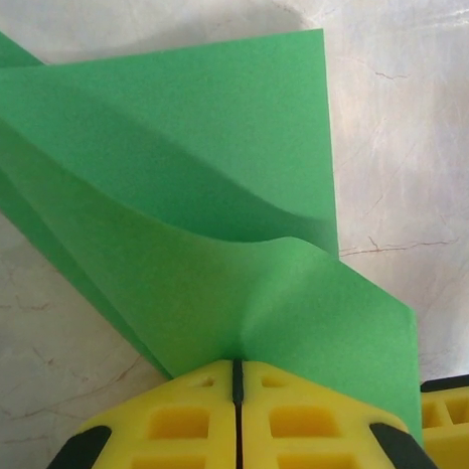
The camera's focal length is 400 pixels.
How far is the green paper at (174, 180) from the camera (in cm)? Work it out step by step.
Physical span ≈ 6.4 cm
Edges: (158, 366), (186, 49)
Span in pixels = √((186 − 158)² + (366 − 49)²) = 318 px
Distance = focal length × physical span / span in pixels = 400 × 6.4 / 318 = 8.1 cm
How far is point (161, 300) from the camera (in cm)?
7.9
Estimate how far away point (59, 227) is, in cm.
6.6
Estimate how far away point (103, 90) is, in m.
0.066
